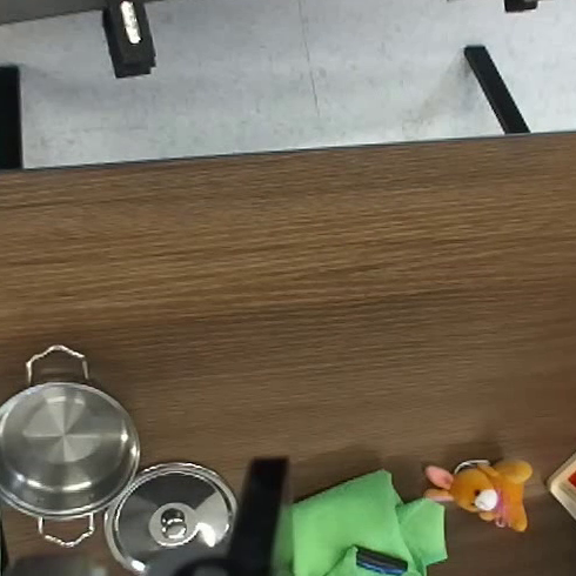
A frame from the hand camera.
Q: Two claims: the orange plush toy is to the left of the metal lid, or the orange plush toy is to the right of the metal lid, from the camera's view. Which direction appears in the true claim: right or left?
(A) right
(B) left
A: A
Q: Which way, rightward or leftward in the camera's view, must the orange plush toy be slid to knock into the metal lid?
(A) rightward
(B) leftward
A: B
